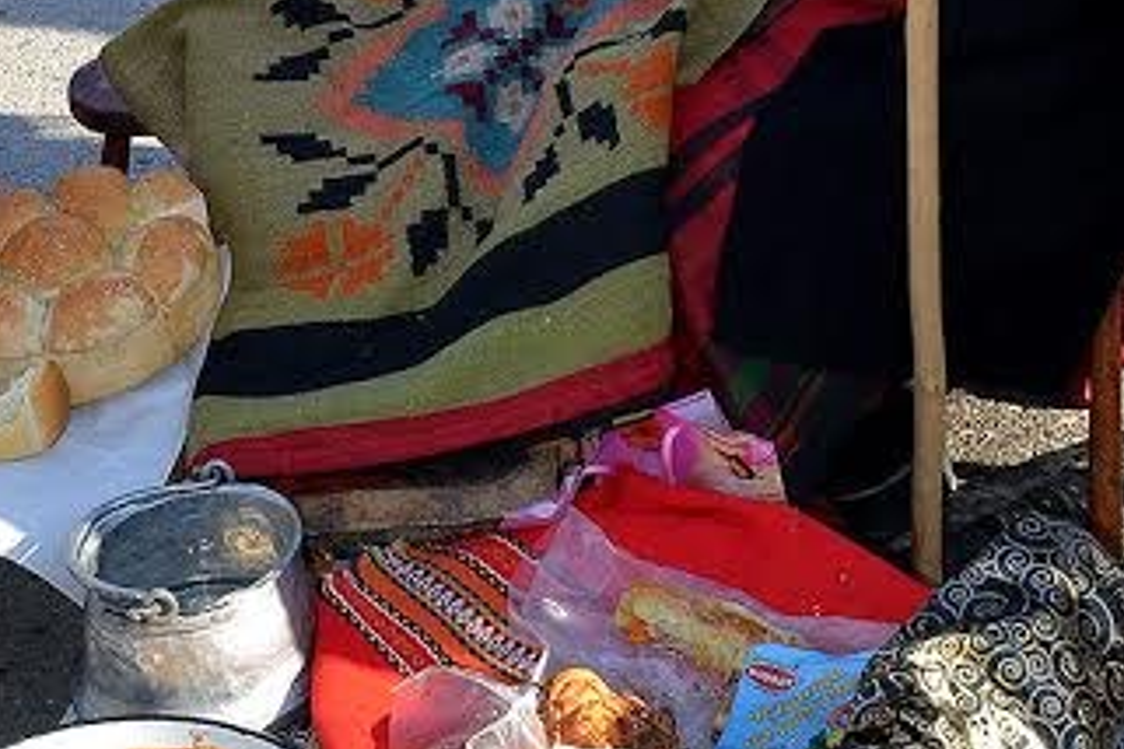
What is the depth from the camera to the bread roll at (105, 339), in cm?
285.9
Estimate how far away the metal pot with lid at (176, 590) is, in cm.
260.5
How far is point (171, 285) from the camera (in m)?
2.941
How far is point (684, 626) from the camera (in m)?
2.709
